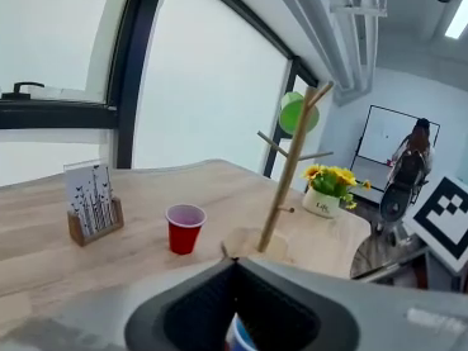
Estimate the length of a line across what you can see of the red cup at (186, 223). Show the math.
True size ≈ 9.4 cm
Edge pixels: (186, 204), (186, 254)
Size in pixels = 254 - 204 = 50 px
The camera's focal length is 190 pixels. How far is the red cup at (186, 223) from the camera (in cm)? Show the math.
Distance = focal length · true size / size in pixels = 190 · 9.4 / 50 = 35.7 cm
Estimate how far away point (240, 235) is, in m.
0.42
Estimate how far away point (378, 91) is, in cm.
268.5
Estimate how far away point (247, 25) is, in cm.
131.6
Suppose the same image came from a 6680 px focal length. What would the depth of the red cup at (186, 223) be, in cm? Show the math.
Distance = focal length · true size / size in pixels = 6680 · 9.4 / 50 = 1255.8 cm
